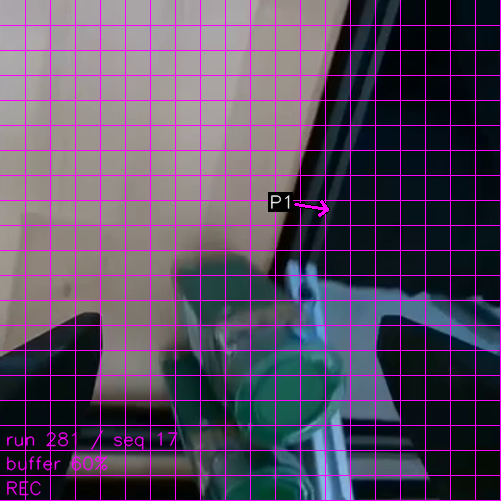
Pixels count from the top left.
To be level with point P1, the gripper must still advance 152 millimeters.
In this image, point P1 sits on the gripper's right.
